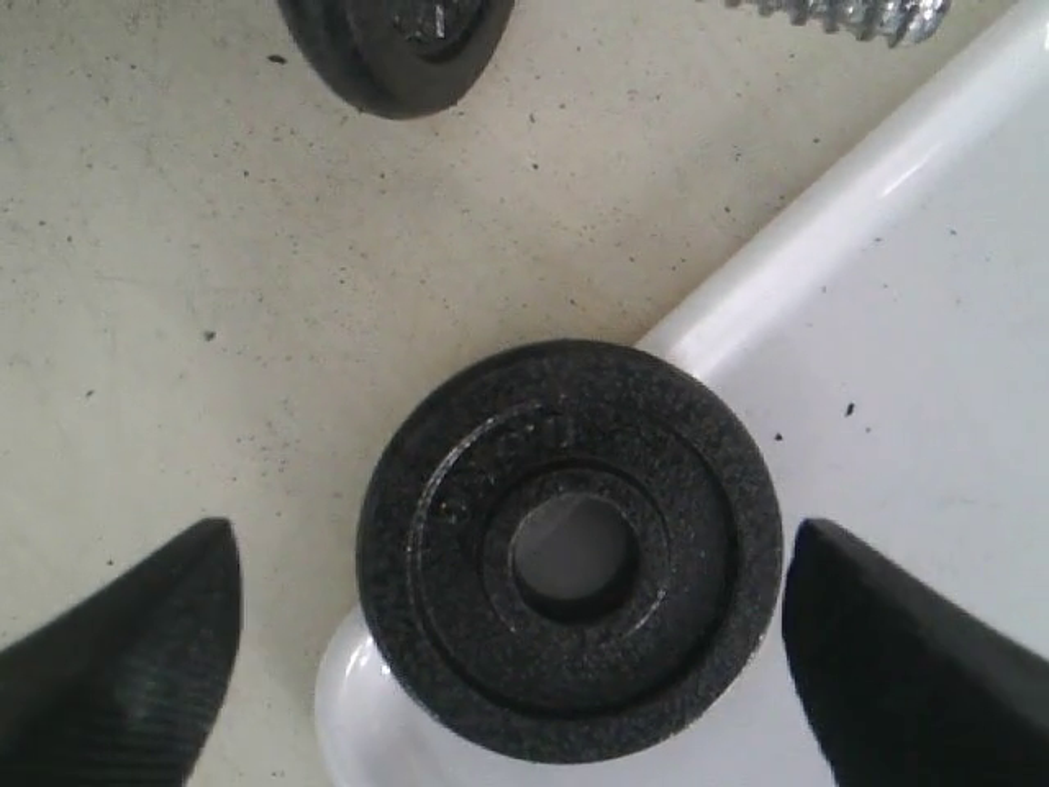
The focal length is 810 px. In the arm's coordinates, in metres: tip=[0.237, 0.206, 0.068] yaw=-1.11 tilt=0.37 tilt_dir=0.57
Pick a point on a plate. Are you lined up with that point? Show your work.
Plate: pixel (569, 550)
Going straight down, the gripper lands at: (524, 518)
Offset right in the image ≈ 0.011 m
Offset up in the image ≈ -0.010 m
Image right, in the arm's axes = (cos(yaw), sin(yaw)) = (cos(-1.11), sin(-1.11)) = (0.445, -0.896)
Image up, in the arm's axes = (-sin(yaw), cos(yaw)) = (0.896, 0.445)
Move = offset right · image right + offset up · image up = 0.011 · (0.445, -0.896) + (-0.010) · (0.896, 0.445) = (-0.004, -0.014) m
Target = tip + move = (0.237, 0.206) + (-0.004, -0.014) = (0.233, 0.192) m
Length of the move = √((-0.004)² + (-0.014)²) = 0.015 m
Lined up (within 0.02 m)? 0.015 < 0.02, so yes
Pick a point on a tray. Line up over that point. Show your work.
Tray: pixel (984, 328)
Going straight down, the gripper lands at: (524, 518)
Offset right in the image ≈ 0.104 m
Offset up in the image ≈ 0.042 m
Image right, in the arm's axes = (cos(yaw), sin(yaw)) = (cos(-1.11), sin(-1.11)) = (0.445, -0.896)
Image up, in the arm's axes = (-sin(yaw), cos(yaw)) = (0.896, 0.445)
Move = offset right · image right + offset up · image up = 0.104 · (0.445, -0.896) + 0.042 · (0.896, 0.445) = (0.084, -0.074) m
Target = tip + move = (0.237, 0.206) + (0.084, -0.074) = (0.321, 0.132) m
Length of the move = √(0.084² + (-0.074)²) = 0.112 m
Lined up before the move (within 0.02 m)? 0.112 ≥ 0.02, so no
